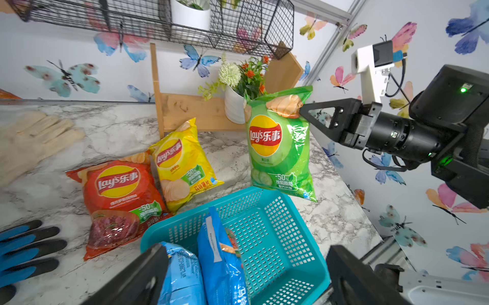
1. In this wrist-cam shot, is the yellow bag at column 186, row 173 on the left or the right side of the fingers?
Left.
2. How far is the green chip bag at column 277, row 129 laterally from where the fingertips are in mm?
53 mm right.
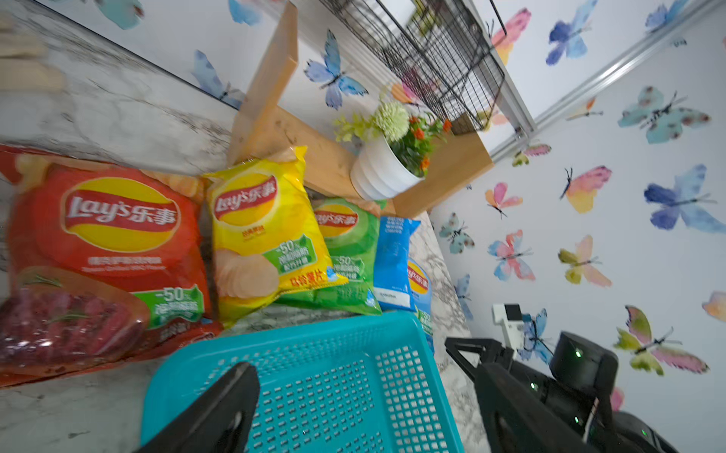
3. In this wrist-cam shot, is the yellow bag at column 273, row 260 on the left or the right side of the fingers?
Left.
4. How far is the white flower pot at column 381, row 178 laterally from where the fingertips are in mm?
29 mm right.
